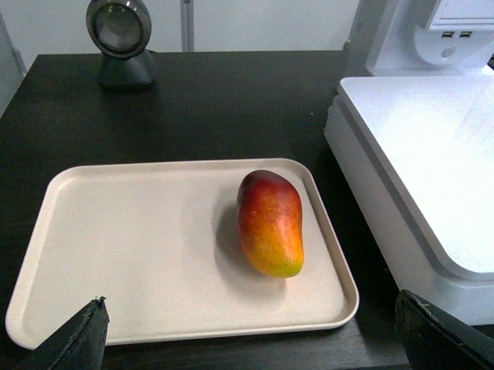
Q1. How far from the camera would you say the beige tray is?
A1. About 35.0 cm

Q2. L/R offset to the beige tray from the tips?
A2. Left: 9.2 cm

